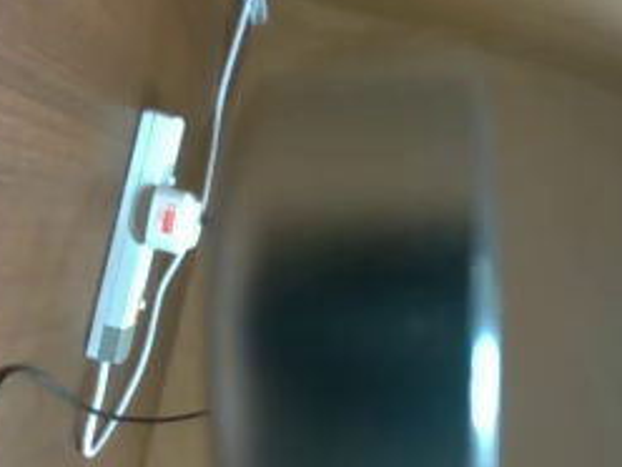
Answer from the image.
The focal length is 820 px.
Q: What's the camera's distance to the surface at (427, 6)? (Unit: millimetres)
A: 959 millimeters.
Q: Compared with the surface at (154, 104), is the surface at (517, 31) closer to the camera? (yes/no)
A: No.
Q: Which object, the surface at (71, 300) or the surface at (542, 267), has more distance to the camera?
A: The surface at (542, 267).
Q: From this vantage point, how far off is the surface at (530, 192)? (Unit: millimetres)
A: 1055 millimeters.
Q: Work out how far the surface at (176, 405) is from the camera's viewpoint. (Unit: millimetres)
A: 1072 millimeters.
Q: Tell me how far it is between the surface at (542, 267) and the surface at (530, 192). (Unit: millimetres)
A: 102 millimeters.
